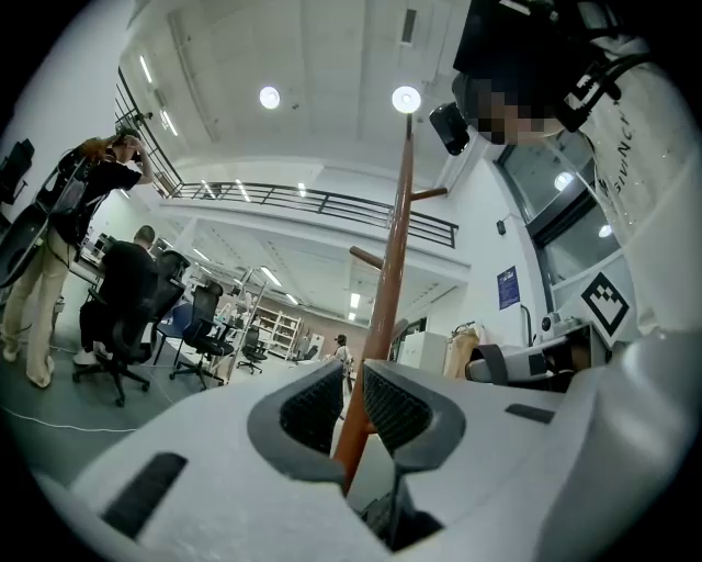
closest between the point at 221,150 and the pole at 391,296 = pole at 391,296
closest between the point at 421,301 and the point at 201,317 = point at 201,317
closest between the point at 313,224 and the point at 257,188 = point at 313,224
